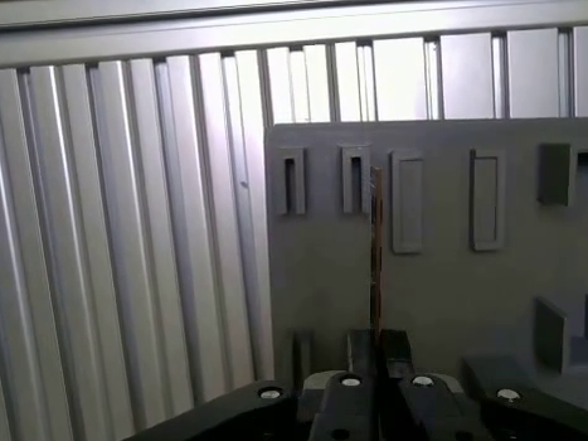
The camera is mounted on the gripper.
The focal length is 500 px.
What is the distance between pixel <305, 300> and the grey tray at <436, 295>, measured point to point?
Roughly 7.8 centimeters
what depth is the grey tray at <436, 295> at
Roughly 29.2 centimeters
Which is the far one, pixel <120, 416> or pixel <283, 173>?
Pixel <120, 416>
How far into the scene is pixel <409, 221>, counting from the camera?
Roughly 28.1 centimeters
